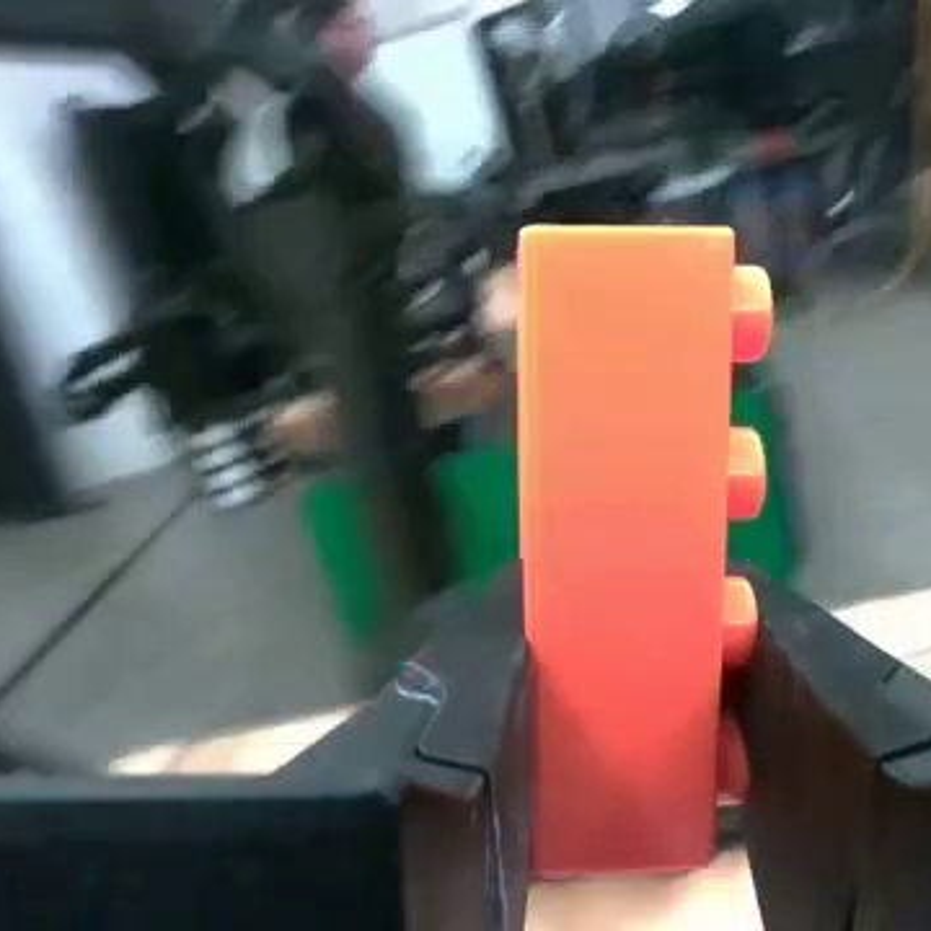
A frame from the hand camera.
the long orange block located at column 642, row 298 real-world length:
62 millimeters.
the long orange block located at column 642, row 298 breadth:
19 millimeters.
